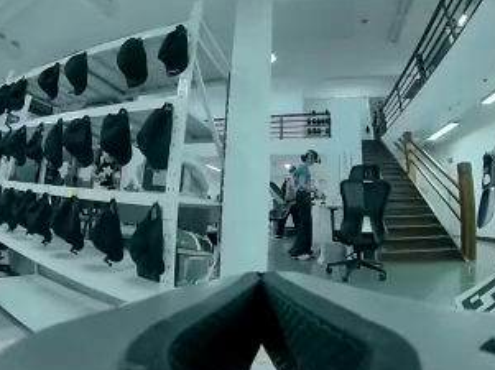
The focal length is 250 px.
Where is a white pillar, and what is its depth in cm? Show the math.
Pixel: (249, 137)
Endpoints: (225, 133), (268, 134)
Size in pixels = √((268 - 225)² + (134 - 133)²) = 43 px
Real size ≈ 25.7 cm
Distance from the camera = focal length · real size / size in pixels = 250 · 25.7 / 43 = 149.4 cm
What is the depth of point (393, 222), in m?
3.393
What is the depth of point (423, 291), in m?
1.833
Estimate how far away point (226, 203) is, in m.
1.368
